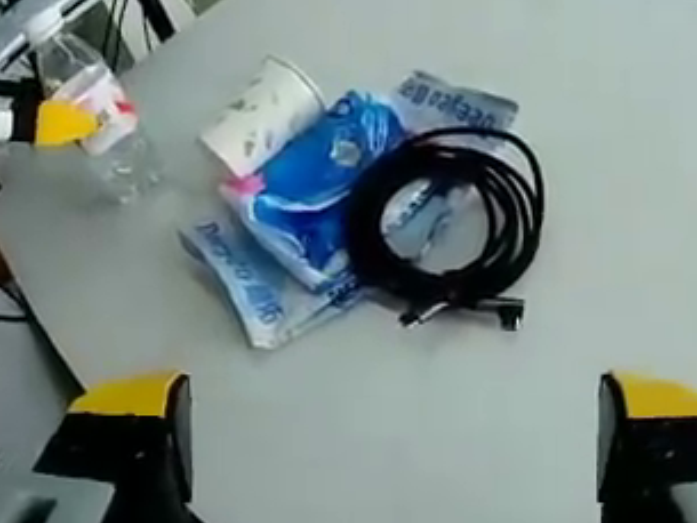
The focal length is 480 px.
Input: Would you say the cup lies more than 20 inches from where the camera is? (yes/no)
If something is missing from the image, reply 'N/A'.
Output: no
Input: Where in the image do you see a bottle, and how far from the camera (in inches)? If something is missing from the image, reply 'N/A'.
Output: (122, 163), 13 inches
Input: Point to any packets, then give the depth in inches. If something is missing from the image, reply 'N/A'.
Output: (291, 224), 11 inches
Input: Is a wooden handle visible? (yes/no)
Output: no
